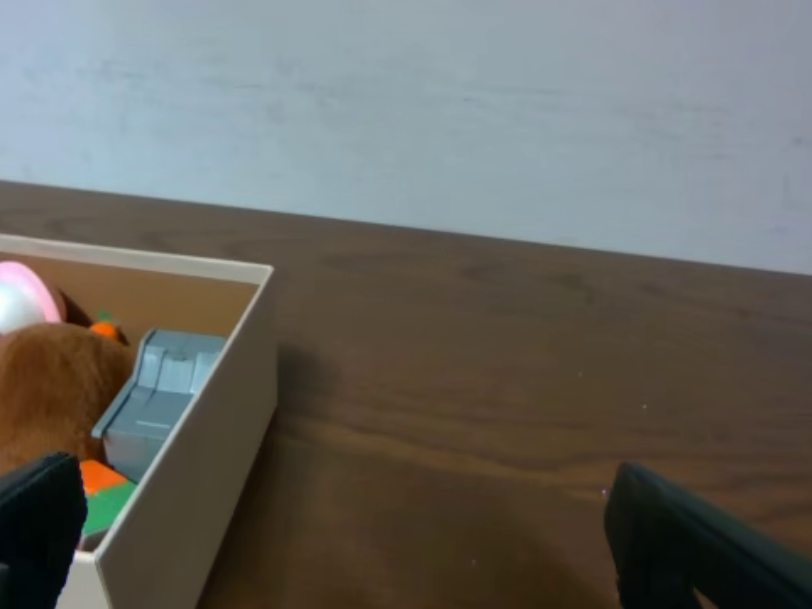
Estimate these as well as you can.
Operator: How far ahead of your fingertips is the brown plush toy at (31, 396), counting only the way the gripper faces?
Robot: 12.9 cm.
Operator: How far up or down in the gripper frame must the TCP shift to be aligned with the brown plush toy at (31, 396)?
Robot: Down 6.7 cm.
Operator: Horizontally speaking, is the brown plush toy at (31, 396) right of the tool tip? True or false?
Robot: False.
